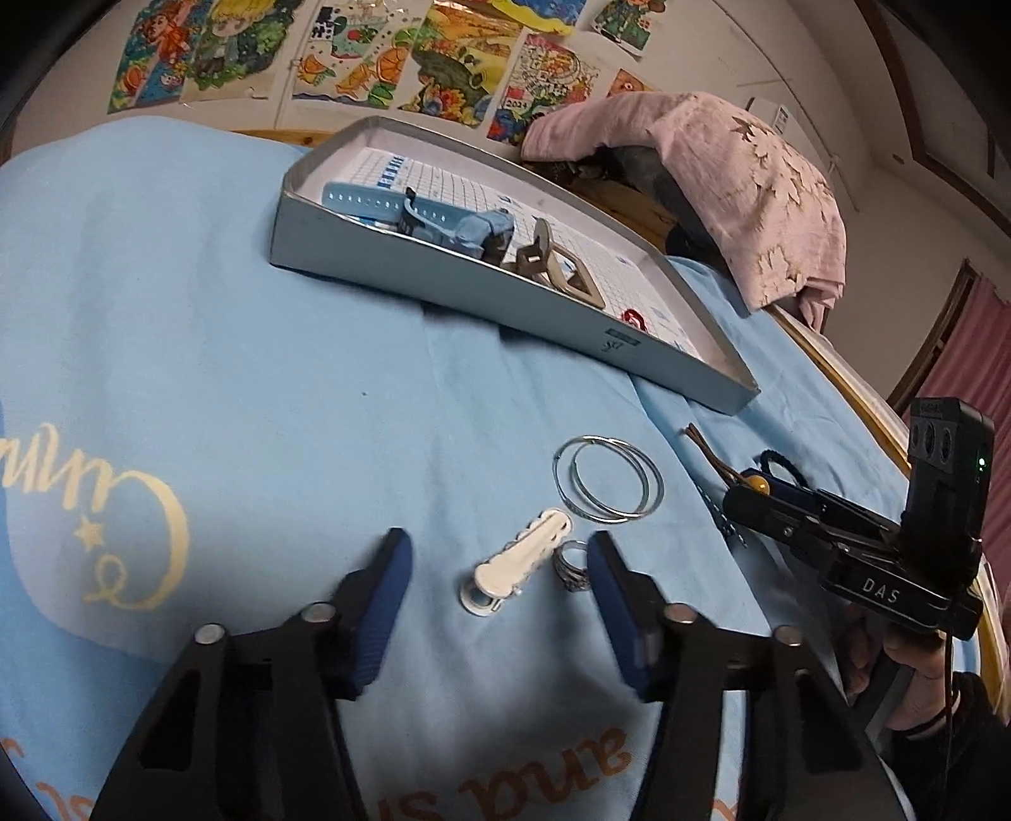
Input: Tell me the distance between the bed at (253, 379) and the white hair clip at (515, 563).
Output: Approx. 10.4 cm.
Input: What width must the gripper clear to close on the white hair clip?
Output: Approx. 1.2 cm.
